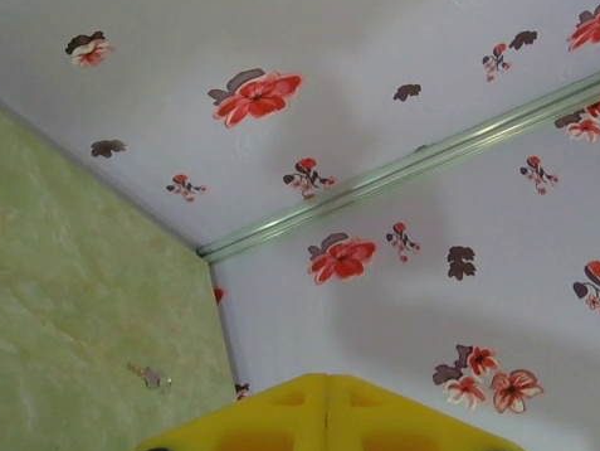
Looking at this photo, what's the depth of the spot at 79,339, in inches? Its depth is about 18.2 in.
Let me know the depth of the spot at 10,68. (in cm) Estimated at 49.8 cm.
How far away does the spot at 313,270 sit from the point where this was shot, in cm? Somewhere near 83.9 cm.
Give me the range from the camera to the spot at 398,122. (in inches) I'd say 29.8 in.
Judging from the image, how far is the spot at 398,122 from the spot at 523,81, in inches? About 8.4 in, straight-line.
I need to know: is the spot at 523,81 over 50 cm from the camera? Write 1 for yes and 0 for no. 1
